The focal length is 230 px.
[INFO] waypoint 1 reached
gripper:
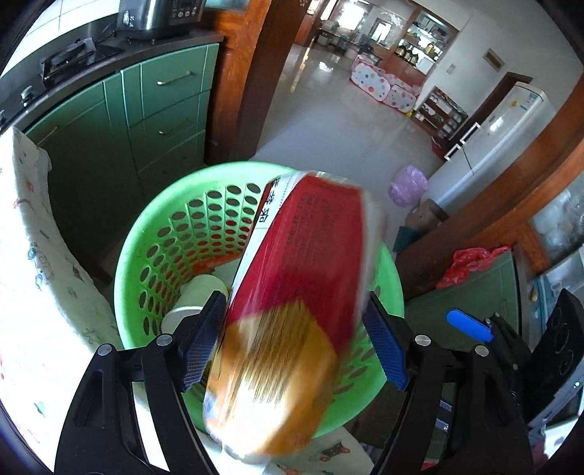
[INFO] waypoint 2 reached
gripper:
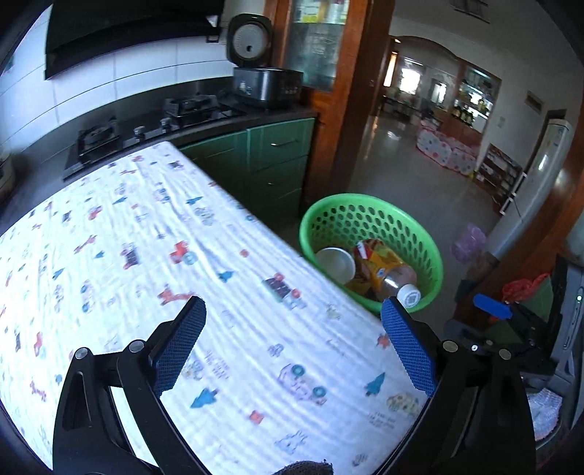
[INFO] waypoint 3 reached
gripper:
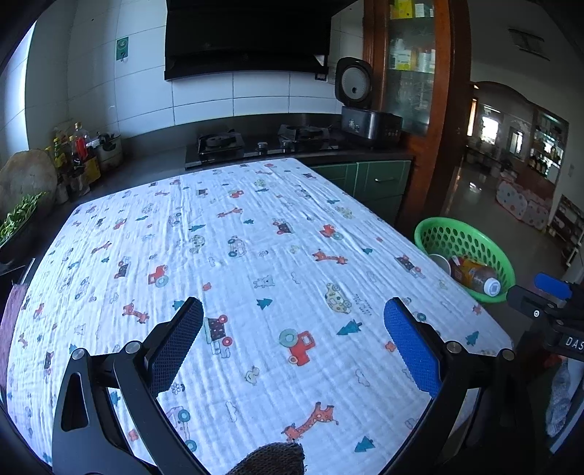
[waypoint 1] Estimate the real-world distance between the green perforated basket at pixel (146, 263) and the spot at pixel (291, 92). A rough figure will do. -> Around 2350 millimeters
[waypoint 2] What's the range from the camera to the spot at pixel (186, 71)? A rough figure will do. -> Around 839 millimeters
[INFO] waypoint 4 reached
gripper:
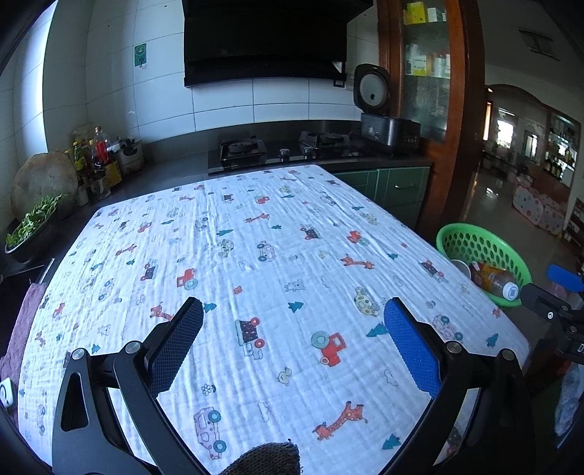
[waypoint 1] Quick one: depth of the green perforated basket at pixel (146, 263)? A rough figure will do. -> Around 170 millimeters
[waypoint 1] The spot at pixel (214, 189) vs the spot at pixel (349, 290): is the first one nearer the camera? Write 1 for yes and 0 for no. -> 0
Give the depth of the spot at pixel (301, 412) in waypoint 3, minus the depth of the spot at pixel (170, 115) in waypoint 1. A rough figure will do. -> -494 millimeters
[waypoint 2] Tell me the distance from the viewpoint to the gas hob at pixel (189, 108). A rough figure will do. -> Around 761 millimeters
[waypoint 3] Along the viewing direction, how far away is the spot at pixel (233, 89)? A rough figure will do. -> Around 995 millimeters
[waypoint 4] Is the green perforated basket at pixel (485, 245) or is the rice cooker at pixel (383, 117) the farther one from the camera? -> The rice cooker
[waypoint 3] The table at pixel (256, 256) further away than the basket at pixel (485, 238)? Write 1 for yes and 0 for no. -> 0
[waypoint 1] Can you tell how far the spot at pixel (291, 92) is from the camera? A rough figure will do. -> Around 1983 millimeters
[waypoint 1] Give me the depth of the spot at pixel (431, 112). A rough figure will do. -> Around 2827 millimeters
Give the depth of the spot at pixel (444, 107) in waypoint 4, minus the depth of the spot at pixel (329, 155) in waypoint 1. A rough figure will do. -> -728 millimeters
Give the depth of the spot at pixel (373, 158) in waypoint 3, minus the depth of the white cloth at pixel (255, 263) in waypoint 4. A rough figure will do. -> 621 millimeters
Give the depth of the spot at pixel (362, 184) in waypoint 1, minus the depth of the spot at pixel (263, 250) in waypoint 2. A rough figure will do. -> 1263 millimeters
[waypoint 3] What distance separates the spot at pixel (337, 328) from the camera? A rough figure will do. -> Around 234 millimeters
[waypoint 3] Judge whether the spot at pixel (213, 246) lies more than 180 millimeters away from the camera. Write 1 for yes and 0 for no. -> 1
